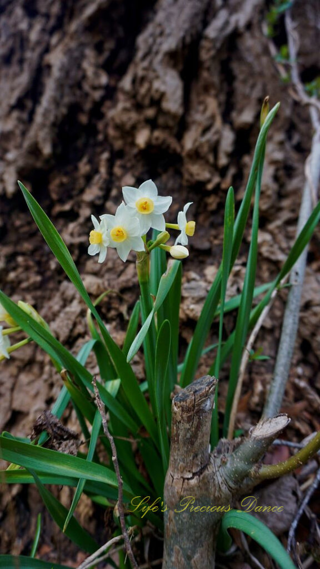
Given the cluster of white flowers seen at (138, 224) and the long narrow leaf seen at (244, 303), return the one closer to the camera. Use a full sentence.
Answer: Between the cluster of white flowers seen at (138, 224) and the long narrow leaf seen at (244, 303), the lens is nearest to the cluster of white flowers.
